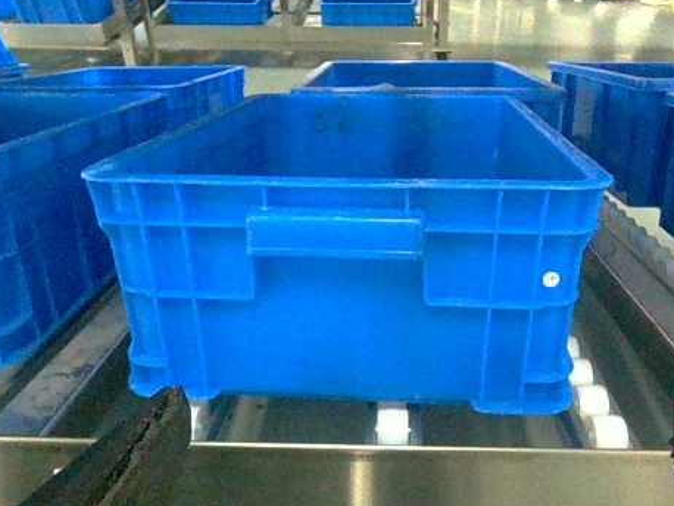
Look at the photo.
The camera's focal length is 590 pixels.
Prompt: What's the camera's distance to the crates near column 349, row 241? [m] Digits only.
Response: 0.338

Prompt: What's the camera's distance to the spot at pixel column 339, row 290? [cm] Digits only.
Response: 36.8

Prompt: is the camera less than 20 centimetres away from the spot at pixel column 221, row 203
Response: Nope

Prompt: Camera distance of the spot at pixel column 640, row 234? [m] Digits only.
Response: 0.722

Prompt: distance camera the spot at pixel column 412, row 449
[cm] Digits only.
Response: 33.6

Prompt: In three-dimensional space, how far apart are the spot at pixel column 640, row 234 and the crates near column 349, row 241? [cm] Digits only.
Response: 53.7

